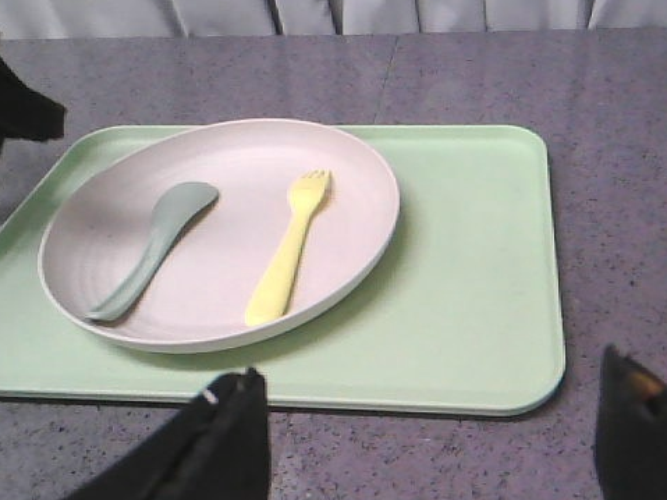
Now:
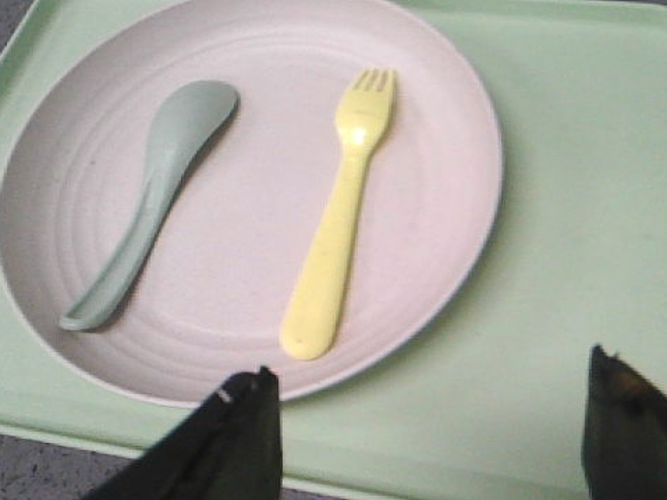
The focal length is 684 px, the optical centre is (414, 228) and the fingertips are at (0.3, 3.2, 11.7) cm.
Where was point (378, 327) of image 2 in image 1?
[314, 304]
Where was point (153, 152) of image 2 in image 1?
[156, 223]
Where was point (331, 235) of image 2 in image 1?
[282, 260]
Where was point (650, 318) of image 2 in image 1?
[503, 292]
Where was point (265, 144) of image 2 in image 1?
[237, 215]
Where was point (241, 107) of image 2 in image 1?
[221, 196]
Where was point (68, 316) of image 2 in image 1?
[92, 311]
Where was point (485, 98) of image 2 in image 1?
[391, 177]
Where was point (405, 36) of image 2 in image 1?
[339, 147]
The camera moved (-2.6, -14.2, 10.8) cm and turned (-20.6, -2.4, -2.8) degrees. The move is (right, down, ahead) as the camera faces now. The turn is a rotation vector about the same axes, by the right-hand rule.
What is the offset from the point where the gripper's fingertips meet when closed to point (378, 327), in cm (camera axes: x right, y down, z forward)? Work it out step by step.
Match in image 1: (314, 304)
Lens distortion: small
Without the rotation = (314, 304) rotated by (20.6, 2.4, 2.8) degrees = (344, 50)
Shift in y = 50 - 327 = -277 px
Pixels from centre = 50 - 228 = -178 px
Depth = (focal length * move down - pixels from centre * move ahead) / shift = (684 * (-14.2) - (-178) * 10.8) / (-277) = (-9712.8 - (-1922.4)) / (-277) = -7790.4 / (-277) = 28.1 cm
Right of the camera = (x - centre x) * depth / focal length = (378 - 414) * 28.1 / 684 = -1.5 cm
Down from the camera = (y - centre y) * depth / focal length = (327 - 228) * 28.1 / 684 = 4.1 cm
Offset = (right, down, depth) - fingertips = (-1.5, 4.1, 28.1) - (0.3, 3.2, 11.7) = (-1.8, 0.9, 16.4) cm
Between the fingers? no
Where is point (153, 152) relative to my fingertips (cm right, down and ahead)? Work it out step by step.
Match in image 1: (156, 223)
Lens distortion: small
Without the rotation = (156, 223) rotated by (20.6, 2.4, 2.8) degrees = (178, -46)
Shift in y = -46 - 152 = -198 px
Pixels from centre = -46 - 228 = -274 px
Depth = (focal length * move down - pixels from centre * move ahead) / shift = (684 * (-14.2) - (-274) * 10.8) / (-198) = (-9712.8 - (-2959.2)) / (-198) = -6753.6 / (-198) = 34.1 cm
Right of the camera = (x - centre x) * depth / focal length = (153 - 414) * 34.1 / 684 = -13.0 cm
Down from the camera = (y - centre y) * depth / focal length = (152 - 228) * 34.1 / 684 = -3.8 cm
Offset = (right, down, depth) - fingertips = (-13.0, -3.8, 34.1) - (0.3, 3.2, 11.7) = (-13.3, -7.0, 22.4) cm
Between the fingers? no
